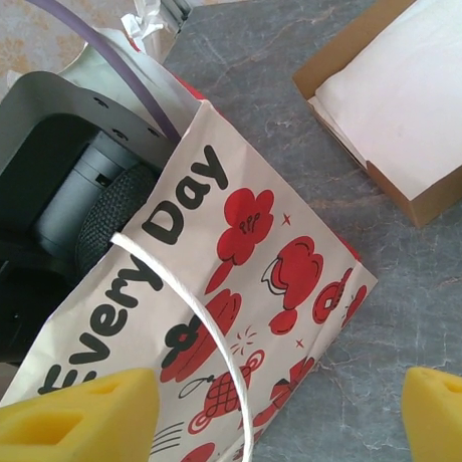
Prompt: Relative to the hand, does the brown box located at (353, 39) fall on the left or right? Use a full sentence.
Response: To bring the tool in line with the brown box located at (353, 39), nudge it right.

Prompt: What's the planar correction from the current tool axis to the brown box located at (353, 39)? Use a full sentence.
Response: In the gripper's own frame, pointing the fingers straight at the brown box located at (353, 39) calls for a shift of 8.1 centimetres right and 8.1 centimetres up.

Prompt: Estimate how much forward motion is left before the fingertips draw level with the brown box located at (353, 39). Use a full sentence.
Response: Along where the gripper points, the separation between its tips and the brown box located at (353, 39) is 40.8 centimetres.

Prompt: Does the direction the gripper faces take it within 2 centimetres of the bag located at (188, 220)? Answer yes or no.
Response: no

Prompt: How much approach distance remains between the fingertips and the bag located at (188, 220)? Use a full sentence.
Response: For the fingertips to be even with the bag located at (188, 220), the arm must advance 7.7 centimetres.

